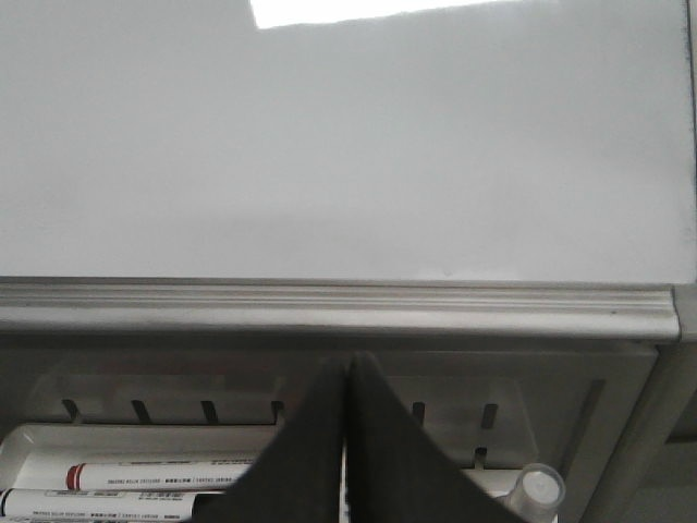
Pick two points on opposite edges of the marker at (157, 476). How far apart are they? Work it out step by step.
Actual size ≈ 1.5 cm
Endpoints: (157, 462), (158, 489)
Apparent size = √((158 - 157)² + (489 - 462)²) = 27 px
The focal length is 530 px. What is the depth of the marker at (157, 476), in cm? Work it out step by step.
Depth = focal length · actual size / apparent size = 530 · 1.5 / 27 = 29.4 cm
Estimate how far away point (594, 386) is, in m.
0.27
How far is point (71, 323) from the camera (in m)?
0.19
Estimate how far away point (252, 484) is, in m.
0.07
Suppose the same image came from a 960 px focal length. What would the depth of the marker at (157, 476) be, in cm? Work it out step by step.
Depth = focal length · actual size / apparent size = 960 · 1.5 / 27 = 53.3 cm
